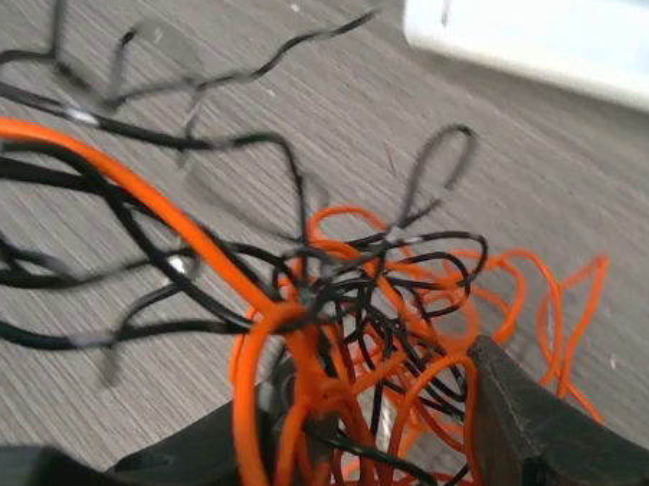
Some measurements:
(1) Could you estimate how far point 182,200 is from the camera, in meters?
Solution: 0.268 meters
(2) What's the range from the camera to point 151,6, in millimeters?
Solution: 322 millimeters
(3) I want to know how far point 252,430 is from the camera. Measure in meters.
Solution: 0.084 meters
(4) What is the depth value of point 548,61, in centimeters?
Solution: 19.5 centimeters
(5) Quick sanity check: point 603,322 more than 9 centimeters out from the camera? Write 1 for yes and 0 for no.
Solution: 1
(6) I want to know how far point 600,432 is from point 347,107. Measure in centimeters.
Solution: 19.5 centimeters
